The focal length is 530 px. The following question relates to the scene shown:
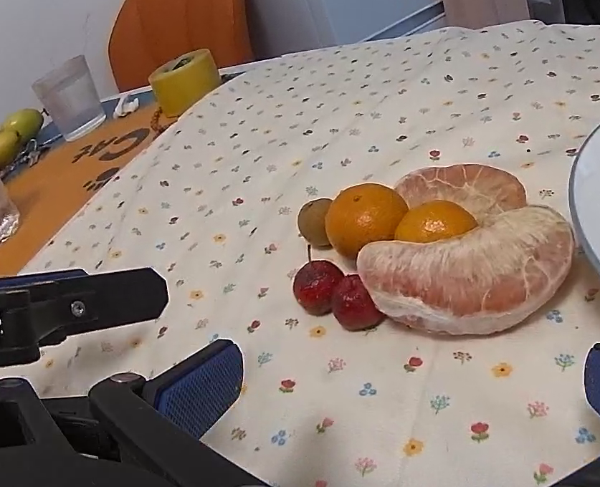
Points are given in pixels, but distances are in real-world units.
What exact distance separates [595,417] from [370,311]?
0.344 ft

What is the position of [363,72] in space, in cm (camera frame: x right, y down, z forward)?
(5.7, -16.1, 48.5)

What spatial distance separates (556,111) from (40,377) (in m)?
0.376

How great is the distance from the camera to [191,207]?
39.3cm

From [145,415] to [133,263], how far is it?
0.933 feet

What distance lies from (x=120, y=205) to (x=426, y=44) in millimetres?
329

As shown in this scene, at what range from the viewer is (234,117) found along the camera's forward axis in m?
0.506

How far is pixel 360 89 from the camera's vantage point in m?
0.459

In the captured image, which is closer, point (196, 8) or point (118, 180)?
point (118, 180)

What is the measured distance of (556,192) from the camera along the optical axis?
25.5cm

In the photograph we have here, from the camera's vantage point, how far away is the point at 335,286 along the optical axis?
246mm

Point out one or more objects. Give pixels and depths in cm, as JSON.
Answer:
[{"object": "brown round fruit", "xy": [315, 222], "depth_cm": 28.7}, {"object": "orange chair", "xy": [184, 6], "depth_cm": 115.3}]

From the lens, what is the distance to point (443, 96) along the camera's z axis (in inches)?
15.30

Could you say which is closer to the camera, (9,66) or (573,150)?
(573,150)

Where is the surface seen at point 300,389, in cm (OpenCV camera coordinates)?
(-0.1, 6.2, 22.4)

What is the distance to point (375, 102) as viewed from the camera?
423 mm

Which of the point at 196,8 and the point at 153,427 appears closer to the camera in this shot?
the point at 153,427

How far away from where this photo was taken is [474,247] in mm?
205
